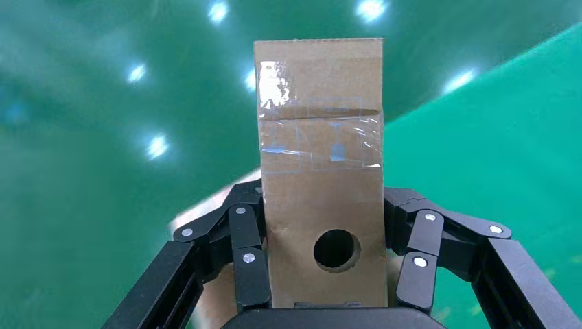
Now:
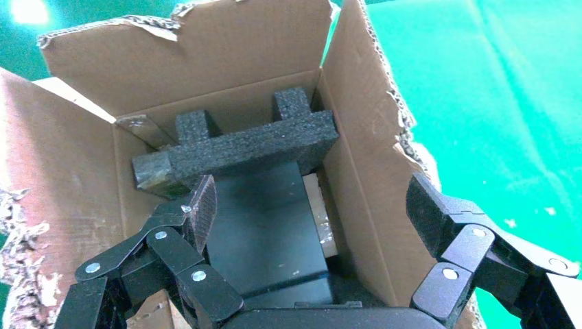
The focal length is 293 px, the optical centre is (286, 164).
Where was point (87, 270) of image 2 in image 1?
on the gripper
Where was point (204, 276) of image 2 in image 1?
on the gripper
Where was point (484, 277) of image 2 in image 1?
on the gripper
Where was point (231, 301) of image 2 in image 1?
on the gripper
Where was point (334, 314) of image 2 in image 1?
on the gripper
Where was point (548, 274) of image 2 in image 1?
on the gripper
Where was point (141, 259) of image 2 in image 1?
on the gripper
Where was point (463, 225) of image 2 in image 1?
on the gripper
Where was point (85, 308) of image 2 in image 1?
on the gripper
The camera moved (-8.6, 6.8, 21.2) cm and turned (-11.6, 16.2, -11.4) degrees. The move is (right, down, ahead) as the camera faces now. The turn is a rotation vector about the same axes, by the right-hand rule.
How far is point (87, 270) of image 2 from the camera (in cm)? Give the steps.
In image 1: it moves with the camera, so can't triangulate
Depth by eye ≈ 9.2 cm
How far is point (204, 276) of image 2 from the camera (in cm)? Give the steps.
In image 1: it moves with the camera, so can't triangulate
Depth by eye ≈ 8.6 cm
